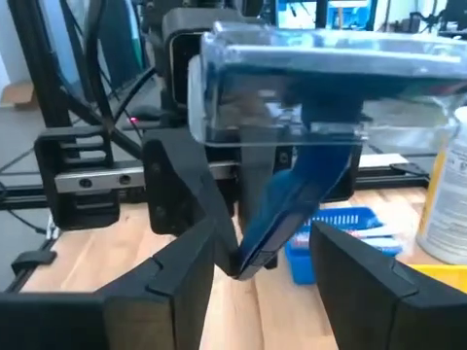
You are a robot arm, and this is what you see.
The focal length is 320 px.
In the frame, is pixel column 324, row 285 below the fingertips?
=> Yes.
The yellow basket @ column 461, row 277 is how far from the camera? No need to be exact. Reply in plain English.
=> 38 cm.
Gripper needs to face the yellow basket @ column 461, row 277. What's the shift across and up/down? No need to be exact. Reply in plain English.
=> That's 26 cm right and 19 cm down.
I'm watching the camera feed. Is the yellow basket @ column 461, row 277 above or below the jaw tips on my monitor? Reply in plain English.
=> In the photo, the yellow basket @ column 461, row 277 is below the jaw tips.
